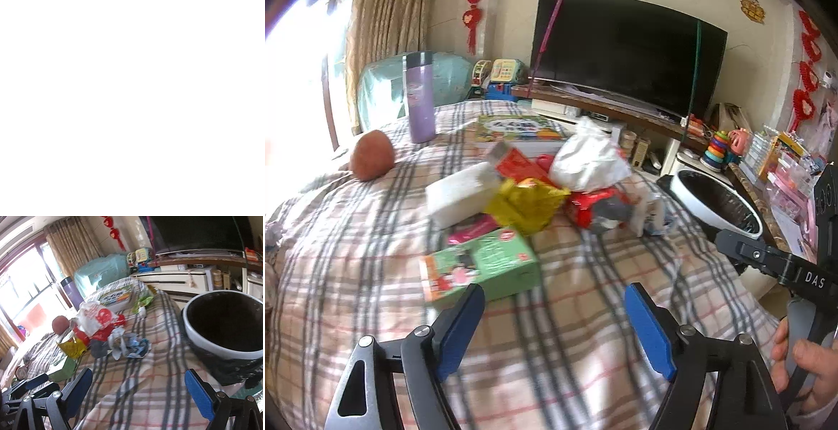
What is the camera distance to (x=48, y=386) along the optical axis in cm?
12.7

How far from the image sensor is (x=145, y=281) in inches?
60.36

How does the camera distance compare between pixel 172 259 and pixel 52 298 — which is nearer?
pixel 172 259

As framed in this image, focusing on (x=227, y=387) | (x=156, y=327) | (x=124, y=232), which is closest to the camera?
(x=227, y=387)

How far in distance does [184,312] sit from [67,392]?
209mm

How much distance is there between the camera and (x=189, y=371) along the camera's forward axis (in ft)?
0.303

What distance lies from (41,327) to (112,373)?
3657 millimetres

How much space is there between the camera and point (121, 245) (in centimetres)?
170.0

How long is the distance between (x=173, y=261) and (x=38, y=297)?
3.505 m

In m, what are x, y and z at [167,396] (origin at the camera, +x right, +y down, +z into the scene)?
(0.045, 0.091, 0.127)

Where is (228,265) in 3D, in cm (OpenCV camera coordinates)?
(76.1, -49.5, 65.2)

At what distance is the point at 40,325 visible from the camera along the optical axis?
2767 mm

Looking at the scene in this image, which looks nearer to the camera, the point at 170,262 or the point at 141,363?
the point at 141,363

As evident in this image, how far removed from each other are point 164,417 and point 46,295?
3.858 meters

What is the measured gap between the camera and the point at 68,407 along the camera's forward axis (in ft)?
0.188

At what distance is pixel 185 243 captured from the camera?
977 mm

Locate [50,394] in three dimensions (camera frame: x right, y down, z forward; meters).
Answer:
(-0.121, 0.099, 0.124)

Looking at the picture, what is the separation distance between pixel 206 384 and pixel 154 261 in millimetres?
1453

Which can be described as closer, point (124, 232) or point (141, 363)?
point (141, 363)

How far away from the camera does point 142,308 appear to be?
301 millimetres

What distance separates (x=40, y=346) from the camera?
0.476 metres

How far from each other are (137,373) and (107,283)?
1.653 meters

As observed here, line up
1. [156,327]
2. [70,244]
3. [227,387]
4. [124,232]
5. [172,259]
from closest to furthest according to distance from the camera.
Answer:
[227,387] < [156,327] < [172,259] < [124,232] < [70,244]
